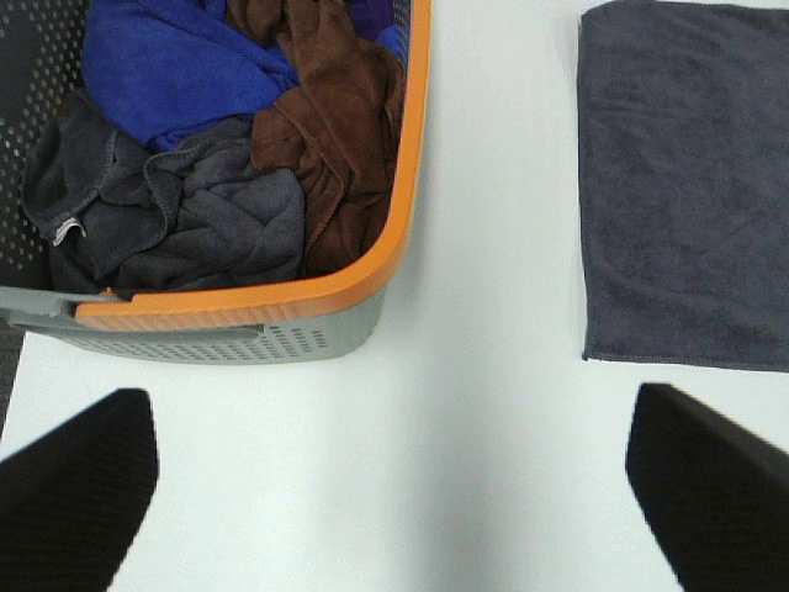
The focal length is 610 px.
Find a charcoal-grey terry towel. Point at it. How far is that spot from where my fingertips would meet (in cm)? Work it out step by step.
Where the fingertips would meet: pixel (391, 428), depth ≈ 12.1 cm
Charcoal-grey terry towel: pixel (185, 218), depth ≈ 40.3 cm
Ahead = object depth − fingertip depth = 40.3 − 12.1 = 28.2 cm
Right of the fingertips ≈ -13.6 cm
Down from the fingertips ≈ -6.5 cm
Total distance = √(ahead² + right² + down²) = √(28.2² + (-13.6)² + (-6.5)²) = 32.0 cm
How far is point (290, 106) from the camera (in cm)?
43.0
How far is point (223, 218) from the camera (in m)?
0.393
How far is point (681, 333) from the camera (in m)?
0.452
